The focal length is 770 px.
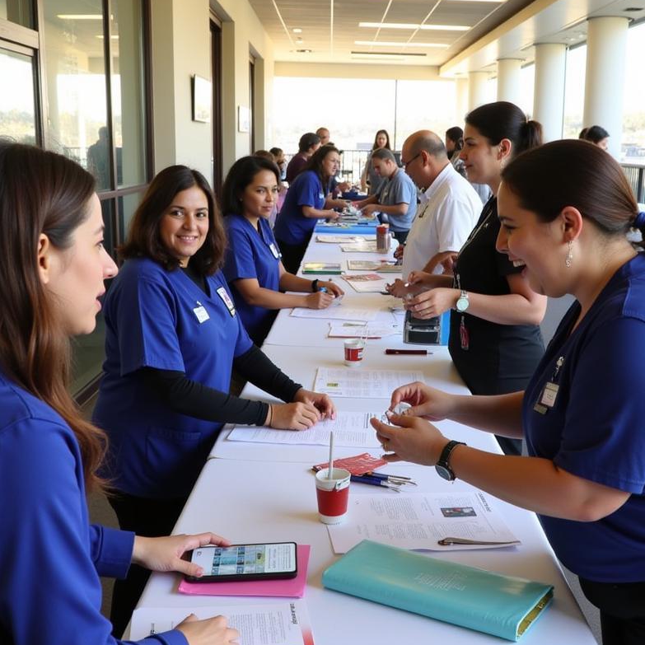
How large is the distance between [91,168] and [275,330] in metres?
2.21

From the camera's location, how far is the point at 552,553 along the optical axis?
1.35 m

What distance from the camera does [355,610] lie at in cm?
117

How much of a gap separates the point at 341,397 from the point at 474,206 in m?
1.51

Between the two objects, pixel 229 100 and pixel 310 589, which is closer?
pixel 310 589

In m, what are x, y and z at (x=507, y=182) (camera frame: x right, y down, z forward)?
(0.32, -0.24, 1.36)

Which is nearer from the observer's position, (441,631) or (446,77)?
(441,631)

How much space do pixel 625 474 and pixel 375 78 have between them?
1836cm

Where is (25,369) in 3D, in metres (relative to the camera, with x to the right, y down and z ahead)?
(-0.34, 0.05, 0.90)

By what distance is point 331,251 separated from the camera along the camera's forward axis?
18.0 feet

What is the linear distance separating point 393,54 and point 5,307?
53.9 feet

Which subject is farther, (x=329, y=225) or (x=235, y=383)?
(x=329, y=225)

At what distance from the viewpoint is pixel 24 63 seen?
3.62 m

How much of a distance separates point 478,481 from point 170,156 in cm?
542

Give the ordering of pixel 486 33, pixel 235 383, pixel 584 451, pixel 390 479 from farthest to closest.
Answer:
pixel 486 33, pixel 235 383, pixel 390 479, pixel 584 451

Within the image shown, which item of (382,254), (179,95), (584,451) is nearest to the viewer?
(584,451)

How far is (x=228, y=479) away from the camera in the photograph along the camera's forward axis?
165cm

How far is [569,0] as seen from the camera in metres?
8.94

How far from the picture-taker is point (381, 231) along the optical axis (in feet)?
17.9

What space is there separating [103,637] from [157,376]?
3.46ft

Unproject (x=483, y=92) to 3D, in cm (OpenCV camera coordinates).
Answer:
(350, -499, 1701)

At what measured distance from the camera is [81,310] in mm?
1042

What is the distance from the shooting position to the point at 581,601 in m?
2.48
